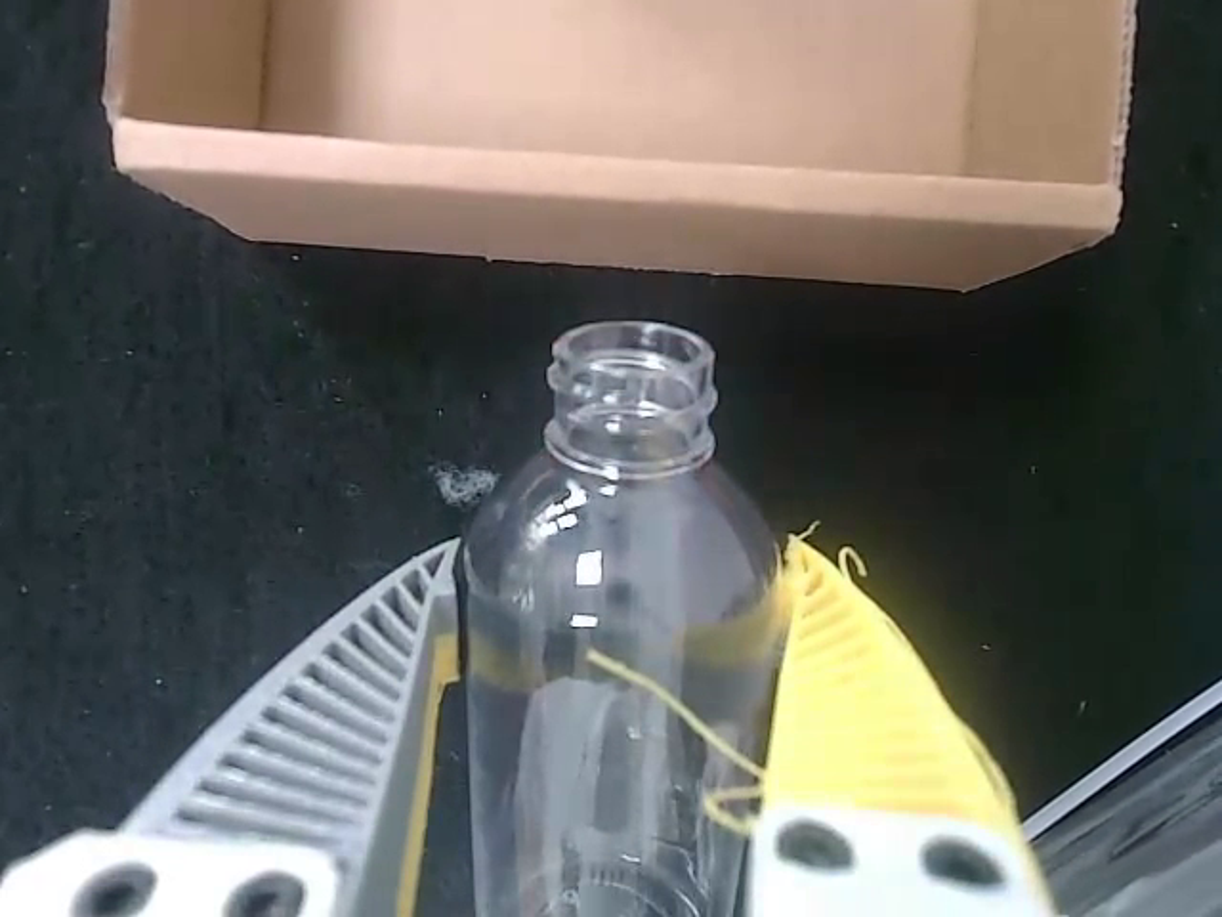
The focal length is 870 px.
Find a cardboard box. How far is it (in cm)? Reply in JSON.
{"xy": [611, 201], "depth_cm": 14.3}
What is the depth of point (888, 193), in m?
0.14
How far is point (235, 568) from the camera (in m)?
0.19
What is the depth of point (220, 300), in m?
0.19
